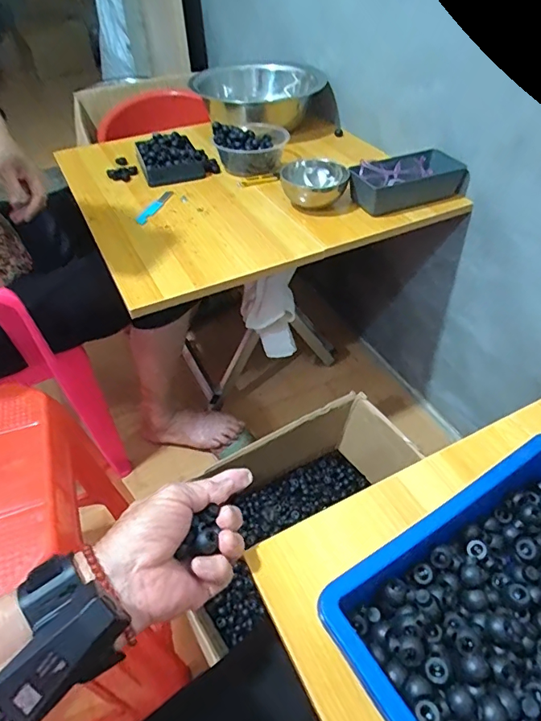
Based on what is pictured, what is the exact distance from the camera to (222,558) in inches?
13.87

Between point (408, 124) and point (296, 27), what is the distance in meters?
0.44

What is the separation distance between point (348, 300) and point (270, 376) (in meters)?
0.27

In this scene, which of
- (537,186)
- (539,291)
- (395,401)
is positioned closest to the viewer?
(537,186)

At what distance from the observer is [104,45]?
1964mm

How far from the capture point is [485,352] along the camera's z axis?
929 millimetres

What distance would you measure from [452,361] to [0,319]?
0.84 meters

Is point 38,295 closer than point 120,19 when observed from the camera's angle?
Yes

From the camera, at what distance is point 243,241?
738 millimetres

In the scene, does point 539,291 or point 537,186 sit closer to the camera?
point 537,186

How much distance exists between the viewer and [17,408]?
54.7 centimetres

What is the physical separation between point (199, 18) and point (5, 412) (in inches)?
55.99

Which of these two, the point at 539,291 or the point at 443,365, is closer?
the point at 539,291

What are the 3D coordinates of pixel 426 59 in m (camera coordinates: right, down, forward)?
(0.261, -0.504, 0.792)

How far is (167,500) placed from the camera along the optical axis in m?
0.34

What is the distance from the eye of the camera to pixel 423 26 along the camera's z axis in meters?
0.78

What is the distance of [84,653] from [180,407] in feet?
2.54

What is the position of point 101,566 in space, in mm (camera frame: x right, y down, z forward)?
(-109, 133, 305)

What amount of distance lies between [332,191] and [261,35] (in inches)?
27.48

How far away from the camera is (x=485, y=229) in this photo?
0.80 meters

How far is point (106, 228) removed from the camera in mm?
786

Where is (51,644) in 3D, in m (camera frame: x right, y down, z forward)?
(-0.115, 0.149, 0.248)

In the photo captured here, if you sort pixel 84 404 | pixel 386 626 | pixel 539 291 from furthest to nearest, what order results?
pixel 84 404 → pixel 539 291 → pixel 386 626
